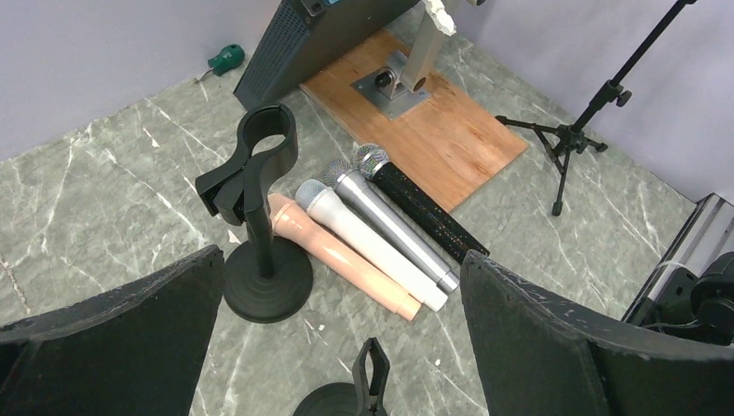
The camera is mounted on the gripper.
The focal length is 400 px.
<question>distance from the point at (6,227) to the point at (367,239)? [meters]</question>
<answer>Best guess: 0.443 m.</answer>
<question>Which one is closer to the lens, the point at (186,307) or the point at (44,29), in this image?</question>
<answer>The point at (186,307) is nearer.</answer>
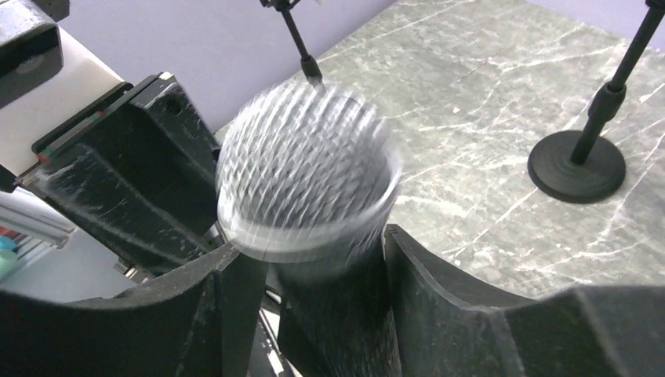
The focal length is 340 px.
<question>distance from the point at (234,288) to the point at (49,246)? [meters]</question>
<answer>Best guess: 0.823 m.</answer>
<question>Which one is closer to the lens, the point at (234,288) or the point at (49,246), in this image?</question>
<answer>The point at (234,288) is nearer.</answer>
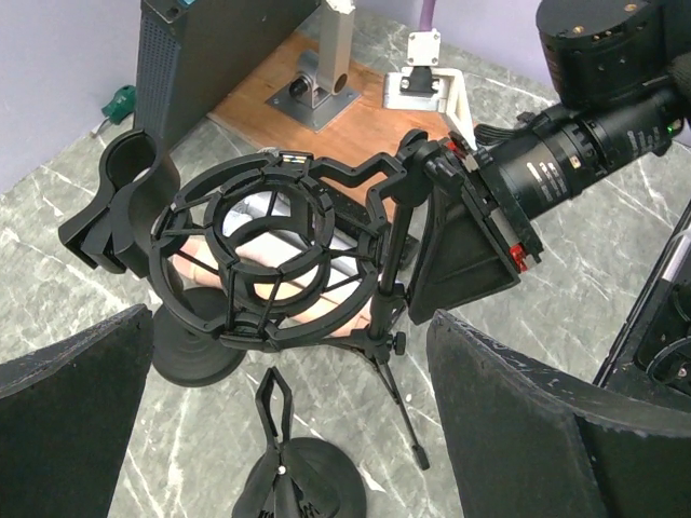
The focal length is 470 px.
<question>distance from the point at (593,93) to the point at (557,173)? [meters]</question>
<answer>Best guess: 0.047 m.</answer>
<question>Which one is closer to the lens, the point at (498,110) or the point at (557,173), in this image?</question>
<answer>The point at (557,173) is nearer.</answer>
